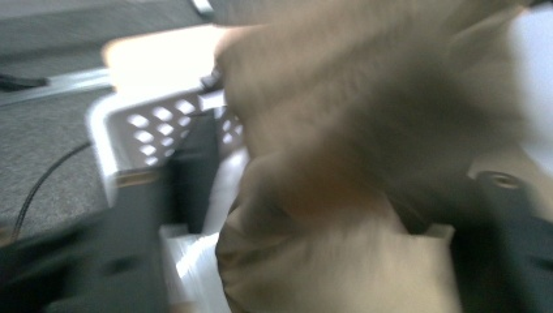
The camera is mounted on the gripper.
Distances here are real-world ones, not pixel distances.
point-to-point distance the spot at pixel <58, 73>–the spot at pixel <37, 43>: 0.184 m
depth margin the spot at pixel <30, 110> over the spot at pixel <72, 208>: 0.128 m
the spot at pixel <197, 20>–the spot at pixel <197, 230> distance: 1.440 m
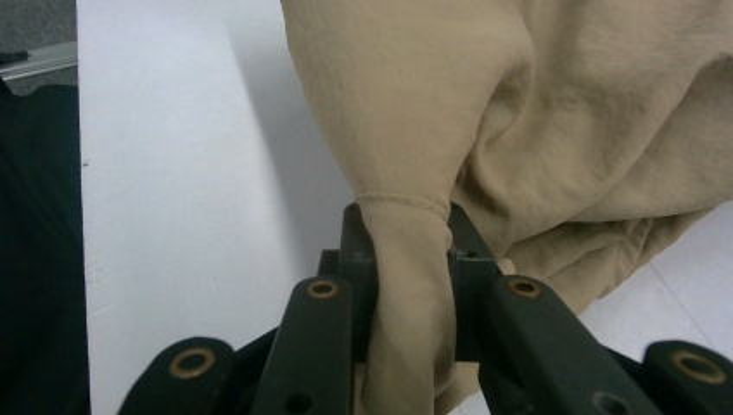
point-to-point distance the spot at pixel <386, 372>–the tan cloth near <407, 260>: 0.022 m
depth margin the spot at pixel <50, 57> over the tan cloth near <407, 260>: 0.971 m
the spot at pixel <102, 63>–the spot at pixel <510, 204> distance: 0.202 m
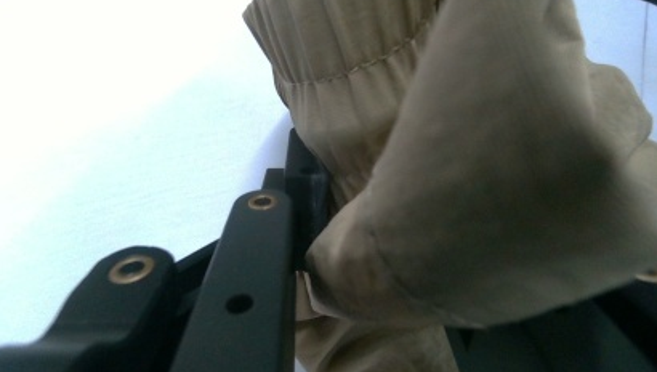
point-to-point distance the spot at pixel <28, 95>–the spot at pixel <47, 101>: 0.011 m
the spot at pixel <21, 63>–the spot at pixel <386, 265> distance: 0.240 m
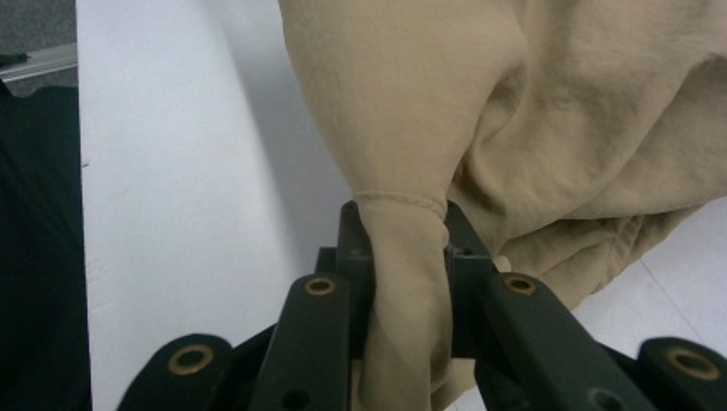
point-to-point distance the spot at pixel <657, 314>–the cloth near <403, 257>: 0.122 m
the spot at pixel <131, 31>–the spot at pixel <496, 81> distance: 0.199 m
